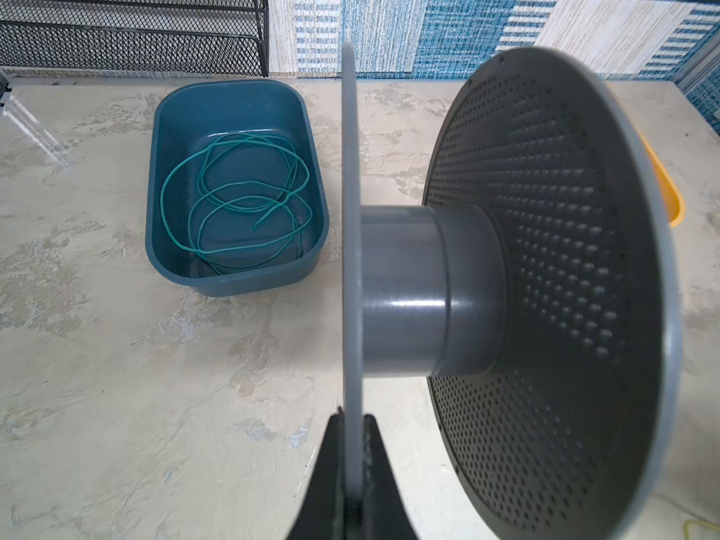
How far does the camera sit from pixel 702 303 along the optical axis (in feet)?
1.252

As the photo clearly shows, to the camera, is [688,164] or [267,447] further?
[688,164]

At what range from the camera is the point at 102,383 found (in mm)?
274

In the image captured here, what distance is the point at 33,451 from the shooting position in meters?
0.249

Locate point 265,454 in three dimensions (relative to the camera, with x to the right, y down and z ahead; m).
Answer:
(-0.083, 0.150, 0.267)

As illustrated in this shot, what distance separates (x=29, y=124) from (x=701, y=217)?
930 millimetres

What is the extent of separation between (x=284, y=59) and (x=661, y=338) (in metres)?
0.555

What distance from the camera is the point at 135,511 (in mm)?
242

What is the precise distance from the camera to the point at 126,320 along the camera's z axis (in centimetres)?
29.7

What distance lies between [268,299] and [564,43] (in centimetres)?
63.9

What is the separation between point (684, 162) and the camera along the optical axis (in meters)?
0.489

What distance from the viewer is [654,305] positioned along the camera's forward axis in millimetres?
64

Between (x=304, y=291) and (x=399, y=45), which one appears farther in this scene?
(x=399, y=45)

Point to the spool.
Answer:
(408,289)

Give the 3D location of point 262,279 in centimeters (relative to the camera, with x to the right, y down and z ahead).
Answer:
(-9.0, 0.7, 27.6)

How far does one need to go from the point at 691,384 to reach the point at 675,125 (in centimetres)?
44.0

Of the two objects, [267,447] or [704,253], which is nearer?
[267,447]

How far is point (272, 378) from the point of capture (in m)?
0.291
